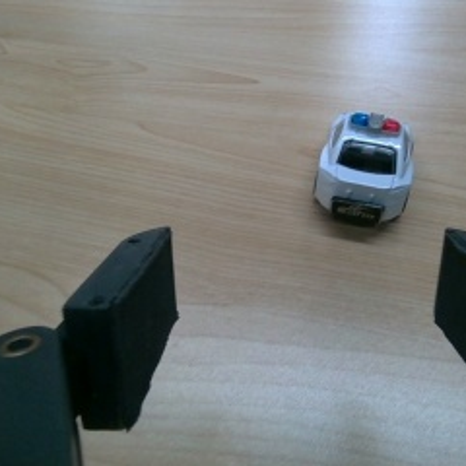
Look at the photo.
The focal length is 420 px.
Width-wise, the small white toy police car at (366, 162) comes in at 3.8 centimetres.
